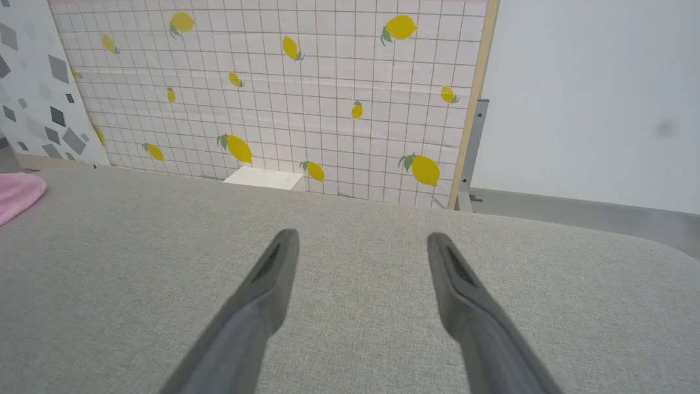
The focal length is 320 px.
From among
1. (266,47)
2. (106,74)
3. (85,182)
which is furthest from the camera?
(106,74)

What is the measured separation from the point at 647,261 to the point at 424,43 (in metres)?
0.62

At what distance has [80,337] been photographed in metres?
0.25

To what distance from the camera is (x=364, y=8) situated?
0.77m

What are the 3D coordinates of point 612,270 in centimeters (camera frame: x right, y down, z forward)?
(28.2, 7.9, 33.8)

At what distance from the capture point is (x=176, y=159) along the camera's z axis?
111.8cm

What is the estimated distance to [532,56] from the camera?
886mm

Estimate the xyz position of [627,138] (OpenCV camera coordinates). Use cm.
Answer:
(80.4, -17.0, 91.9)

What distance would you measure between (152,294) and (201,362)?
279 millimetres

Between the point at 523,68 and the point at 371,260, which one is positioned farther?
the point at 523,68

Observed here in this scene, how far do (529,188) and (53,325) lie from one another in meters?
1.17

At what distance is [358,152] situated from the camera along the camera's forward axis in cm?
93.8

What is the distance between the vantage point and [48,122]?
117.9cm

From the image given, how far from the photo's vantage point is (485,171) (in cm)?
106.8

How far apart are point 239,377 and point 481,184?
1134 mm

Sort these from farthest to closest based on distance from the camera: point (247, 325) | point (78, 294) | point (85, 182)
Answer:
point (85, 182), point (78, 294), point (247, 325)

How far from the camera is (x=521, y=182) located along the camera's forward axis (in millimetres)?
1056

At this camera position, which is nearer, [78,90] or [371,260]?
[371,260]

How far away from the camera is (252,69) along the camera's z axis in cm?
89.7

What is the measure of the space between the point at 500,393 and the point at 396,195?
918 millimetres

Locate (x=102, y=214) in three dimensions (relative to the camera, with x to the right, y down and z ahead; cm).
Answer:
(-31.6, 2.2, 40.9)

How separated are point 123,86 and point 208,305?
3.431ft

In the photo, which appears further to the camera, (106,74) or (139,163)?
(139,163)
